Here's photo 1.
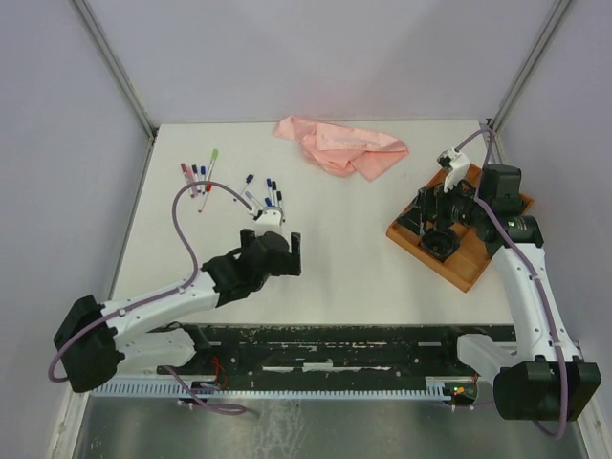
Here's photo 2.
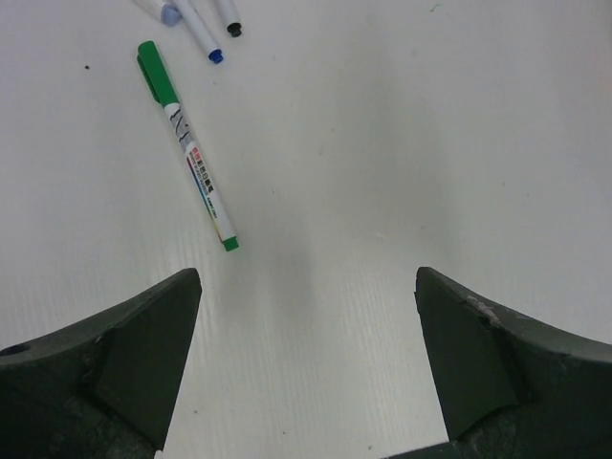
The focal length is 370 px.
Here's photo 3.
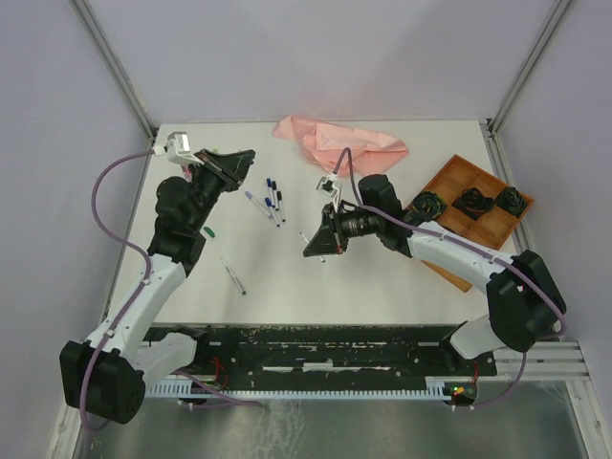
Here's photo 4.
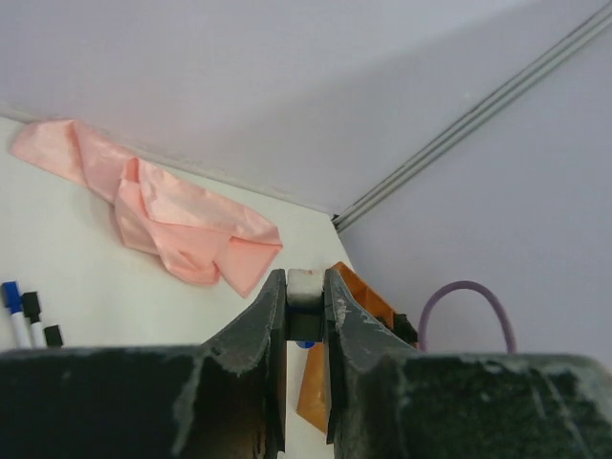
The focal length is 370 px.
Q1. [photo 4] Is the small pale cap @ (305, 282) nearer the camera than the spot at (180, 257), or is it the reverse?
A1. The small pale cap @ (305, 282) is closer.

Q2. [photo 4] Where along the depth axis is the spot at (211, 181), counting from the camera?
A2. 0.720 m.

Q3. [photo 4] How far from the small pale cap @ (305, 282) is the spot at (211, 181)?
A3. My estimate is 0.630 m.

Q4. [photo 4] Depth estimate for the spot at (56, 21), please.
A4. It's 0.418 m away.

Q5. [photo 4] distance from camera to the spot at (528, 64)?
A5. 0.798 m from the camera.

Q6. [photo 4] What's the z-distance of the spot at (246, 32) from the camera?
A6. Around 0.509 m.

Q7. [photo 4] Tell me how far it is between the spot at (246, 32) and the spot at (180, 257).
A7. approx 0.326 m

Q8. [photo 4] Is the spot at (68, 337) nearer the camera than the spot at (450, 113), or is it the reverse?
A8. The spot at (68, 337) sits closer.

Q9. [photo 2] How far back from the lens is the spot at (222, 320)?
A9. Around 0.240 m.

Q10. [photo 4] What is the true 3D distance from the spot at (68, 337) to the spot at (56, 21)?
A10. They're about 0.352 m apart.

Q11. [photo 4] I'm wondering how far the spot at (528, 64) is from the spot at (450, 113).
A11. My estimate is 0.184 m.

